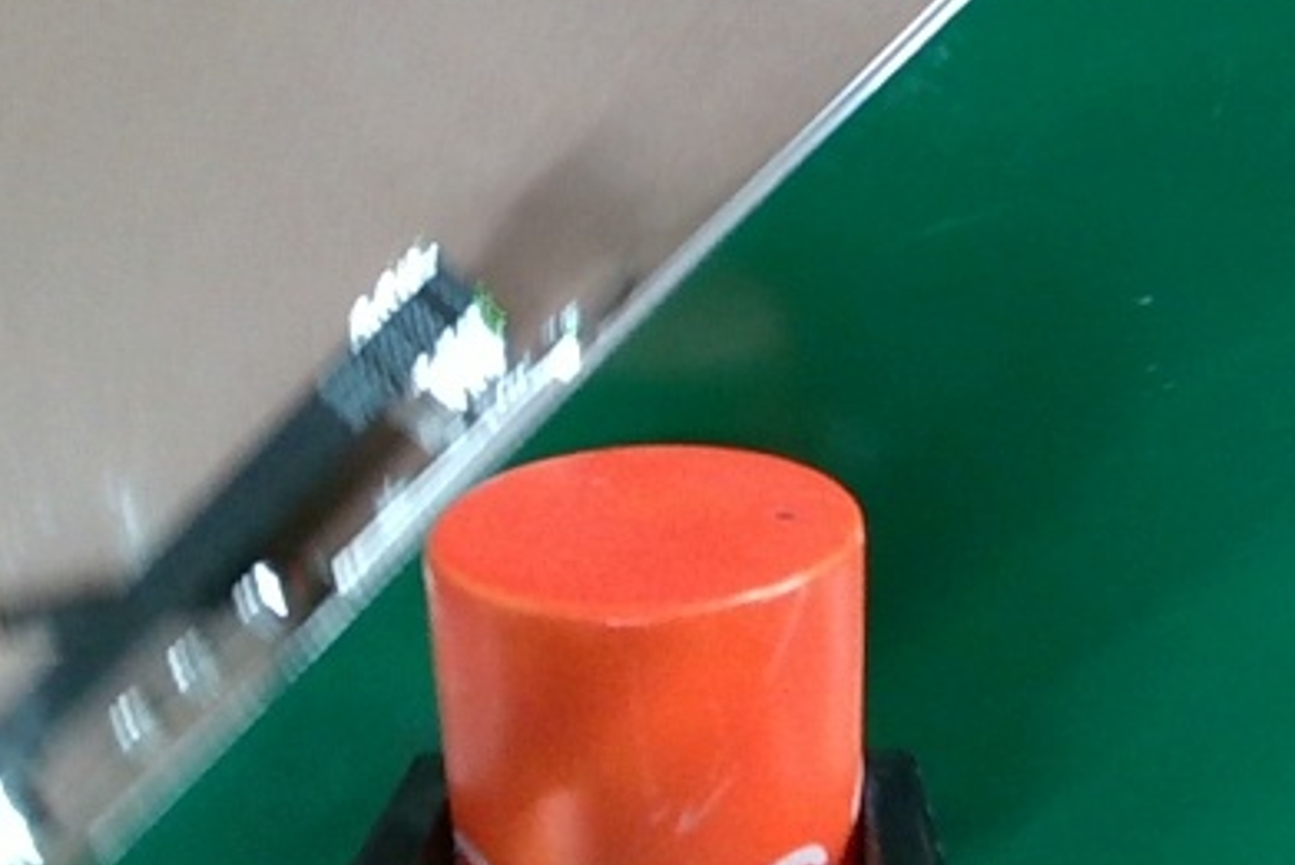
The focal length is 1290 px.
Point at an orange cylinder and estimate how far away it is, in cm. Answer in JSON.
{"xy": [644, 604], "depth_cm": 11.3}
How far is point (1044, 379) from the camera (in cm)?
16.6
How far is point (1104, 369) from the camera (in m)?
0.166
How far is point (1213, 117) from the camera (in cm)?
15.8
